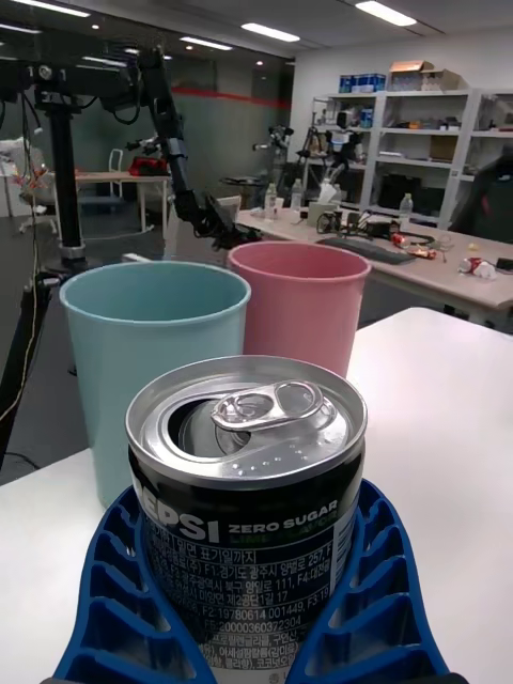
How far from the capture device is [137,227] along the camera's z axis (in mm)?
5510

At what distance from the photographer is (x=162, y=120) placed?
2.163 feet

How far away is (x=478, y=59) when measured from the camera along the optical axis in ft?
19.33

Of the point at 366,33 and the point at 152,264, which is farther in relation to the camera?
the point at 366,33

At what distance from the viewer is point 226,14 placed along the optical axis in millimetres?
5872

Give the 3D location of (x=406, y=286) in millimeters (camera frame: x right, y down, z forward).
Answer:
(584, -219, 1607)

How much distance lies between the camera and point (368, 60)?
6764 millimetres

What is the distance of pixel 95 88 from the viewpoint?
0.61 metres

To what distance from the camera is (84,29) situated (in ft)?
19.81

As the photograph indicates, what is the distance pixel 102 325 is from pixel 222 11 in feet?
23.34

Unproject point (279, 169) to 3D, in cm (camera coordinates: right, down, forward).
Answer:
(45.6, -318.6, 763.8)

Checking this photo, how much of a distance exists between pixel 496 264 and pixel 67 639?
1.98m

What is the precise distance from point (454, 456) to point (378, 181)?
24.281 feet

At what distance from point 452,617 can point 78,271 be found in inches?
27.52

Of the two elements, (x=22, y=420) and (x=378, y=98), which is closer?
(x=22, y=420)

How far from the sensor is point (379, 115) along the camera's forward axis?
6669mm

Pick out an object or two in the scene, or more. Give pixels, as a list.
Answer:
- can [248, 502]

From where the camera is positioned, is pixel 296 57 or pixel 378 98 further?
pixel 296 57
